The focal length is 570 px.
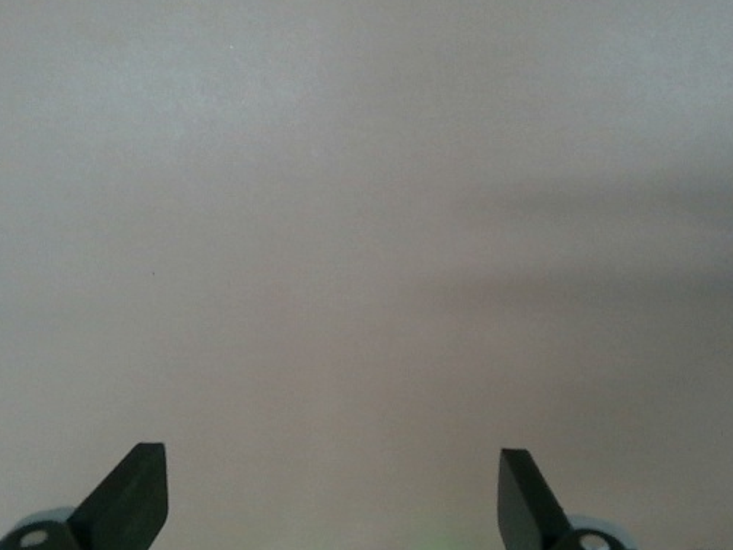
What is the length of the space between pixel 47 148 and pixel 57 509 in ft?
1.396

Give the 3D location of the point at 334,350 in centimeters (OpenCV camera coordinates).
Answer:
(-3.6, 8.6, 64.6)

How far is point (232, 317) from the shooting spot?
0.640 m

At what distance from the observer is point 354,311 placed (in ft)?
2.079

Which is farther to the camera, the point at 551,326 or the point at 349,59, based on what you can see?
the point at 551,326

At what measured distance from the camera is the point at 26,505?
70.7 cm

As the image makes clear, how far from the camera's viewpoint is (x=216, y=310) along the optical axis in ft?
2.094

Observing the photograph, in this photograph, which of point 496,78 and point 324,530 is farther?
point 324,530

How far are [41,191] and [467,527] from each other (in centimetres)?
63.0

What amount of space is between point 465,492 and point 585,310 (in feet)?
0.861

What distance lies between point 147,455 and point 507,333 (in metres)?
0.539

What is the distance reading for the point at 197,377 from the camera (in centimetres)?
65.8

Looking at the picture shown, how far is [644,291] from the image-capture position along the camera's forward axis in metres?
0.620

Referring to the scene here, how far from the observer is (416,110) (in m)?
0.581

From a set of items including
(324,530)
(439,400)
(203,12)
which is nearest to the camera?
(203,12)

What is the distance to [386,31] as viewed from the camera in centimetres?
56.3

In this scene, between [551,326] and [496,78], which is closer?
[496,78]

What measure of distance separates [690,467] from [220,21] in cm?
72.8

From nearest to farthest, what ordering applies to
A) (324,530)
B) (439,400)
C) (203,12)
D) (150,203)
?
(203,12)
(150,203)
(439,400)
(324,530)

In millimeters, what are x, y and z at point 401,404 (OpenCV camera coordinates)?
(41, 151, 659)

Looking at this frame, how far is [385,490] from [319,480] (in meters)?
0.081

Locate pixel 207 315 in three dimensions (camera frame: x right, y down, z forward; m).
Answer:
(-0.180, 0.046, 0.640)

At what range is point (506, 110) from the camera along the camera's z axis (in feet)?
1.898
